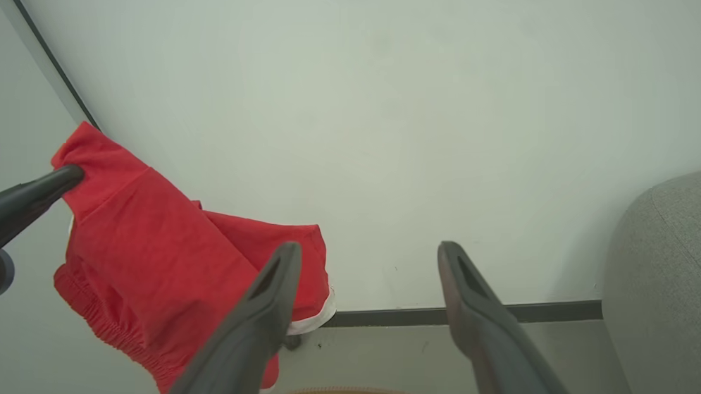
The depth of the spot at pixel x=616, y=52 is 435 mm.
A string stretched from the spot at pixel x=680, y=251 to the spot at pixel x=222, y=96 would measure 707 mm.
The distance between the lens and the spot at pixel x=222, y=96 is 669 mm.
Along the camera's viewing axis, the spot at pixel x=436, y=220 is 644 mm out.
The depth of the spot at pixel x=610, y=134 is 478 mm.
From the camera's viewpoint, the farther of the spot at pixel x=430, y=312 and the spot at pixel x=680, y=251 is the spot at pixel x=430, y=312.
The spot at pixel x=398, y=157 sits 610 mm from the camera.
